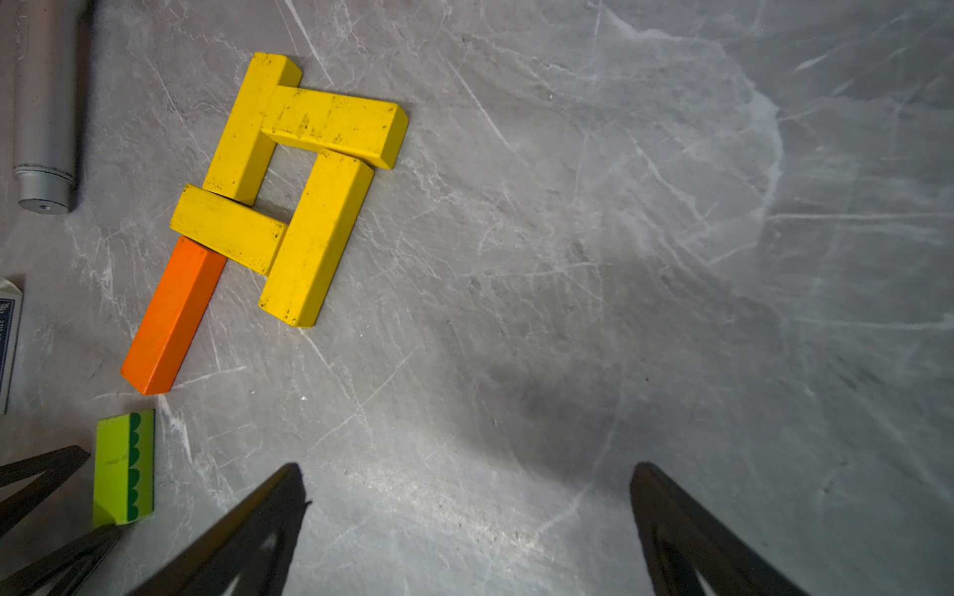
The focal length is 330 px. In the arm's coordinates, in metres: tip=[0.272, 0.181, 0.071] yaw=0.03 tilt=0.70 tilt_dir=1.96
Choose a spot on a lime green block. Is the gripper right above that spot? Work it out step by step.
Lime green block: at (124, 433)
Going straight down, the gripper lands at: (507, 437)
Error right in the picture ≈ -0.228 m
Error up in the picture ≈ -0.010 m
Picture right, in the arm's axes = (cos(yaw), sin(yaw)) = (cos(0.03), sin(0.03)) = (1.000, 0.030)
Picture up, in the arm's axes = (-sin(yaw), cos(yaw)) = (-0.030, 1.000)
Move = error right · picture right + error up · picture up = -0.228 · (1.000, 0.030) + (-0.010) · (-0.030, 1.000) = (-0.228, -0.017) m
Goal = tip + move = (0.272, 0.181) + (-0.228, -0.017) = (0.044, 0.164) m
Length of the move = √((-0.228)² + (-0.017)²) = 0.229 m
Lined up (within 0.02 m)? 0.229 ≥ 0.02, so no
